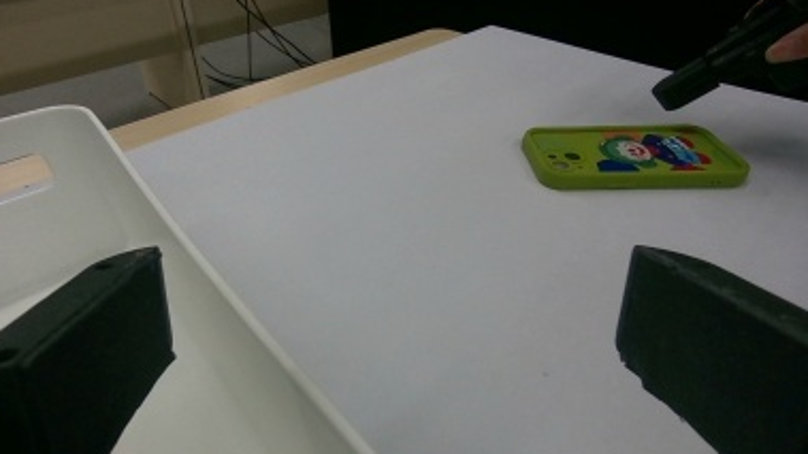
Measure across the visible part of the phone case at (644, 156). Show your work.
True size ~ 15.7 cm
Opposite edges: (527, 158), (738, 155)
Size in the image = sqrt((738 - 527)**2 + (158 - 155)**2) = 211 px
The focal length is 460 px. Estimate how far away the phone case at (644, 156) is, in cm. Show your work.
Depth = focal length * true size / size in the image = 460 * 15.7 / 211 = 34.2 cm
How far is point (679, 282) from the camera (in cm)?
7.5
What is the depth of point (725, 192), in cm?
33.4
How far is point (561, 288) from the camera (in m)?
0.262
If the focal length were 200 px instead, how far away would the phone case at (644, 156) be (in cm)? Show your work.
Depth = focal length * true size / size in the image = 200 * 15.7 / 211 = 14.9 cm
